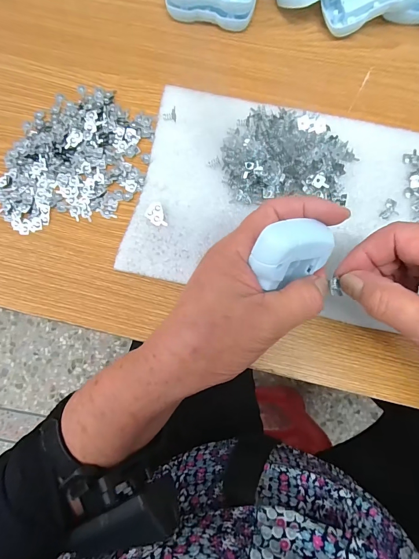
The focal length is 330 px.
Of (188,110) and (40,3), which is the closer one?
(188,110)

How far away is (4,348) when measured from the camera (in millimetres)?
1065

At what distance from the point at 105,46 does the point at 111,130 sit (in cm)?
10.3

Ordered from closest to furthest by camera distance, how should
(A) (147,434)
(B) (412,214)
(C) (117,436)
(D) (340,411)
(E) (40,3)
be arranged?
(C) (117,436) < (A) (147,434) < (B) (412,214) < (E) (40,3) < (D) (340,411)

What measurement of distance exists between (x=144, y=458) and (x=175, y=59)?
0.36 meters

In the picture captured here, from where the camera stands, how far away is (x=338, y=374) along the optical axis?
0.28 metres

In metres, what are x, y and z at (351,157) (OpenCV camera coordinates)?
(0.128, -0.110, 0.298)

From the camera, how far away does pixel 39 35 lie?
35.0cm

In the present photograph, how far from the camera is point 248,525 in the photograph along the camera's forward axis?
24.9 cm

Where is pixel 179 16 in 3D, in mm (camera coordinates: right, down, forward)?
(-31, -269, 338)

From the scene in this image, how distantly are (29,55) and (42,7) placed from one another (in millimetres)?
64

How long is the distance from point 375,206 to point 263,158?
109mm

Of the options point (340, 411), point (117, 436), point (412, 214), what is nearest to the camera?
point (117, 436)

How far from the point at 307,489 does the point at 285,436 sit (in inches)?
14.00

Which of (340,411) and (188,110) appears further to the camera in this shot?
(340,411)

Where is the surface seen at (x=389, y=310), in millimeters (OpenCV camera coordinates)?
(100, 17, 184)

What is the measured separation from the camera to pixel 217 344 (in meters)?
0.18

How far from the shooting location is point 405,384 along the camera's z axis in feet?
0.90

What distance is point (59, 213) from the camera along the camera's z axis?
309mm

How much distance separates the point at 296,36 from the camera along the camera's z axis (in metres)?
0.34

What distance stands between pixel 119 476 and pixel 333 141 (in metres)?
0.31

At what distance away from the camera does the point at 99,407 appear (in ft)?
0.64

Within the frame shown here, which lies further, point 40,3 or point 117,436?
point 40,3
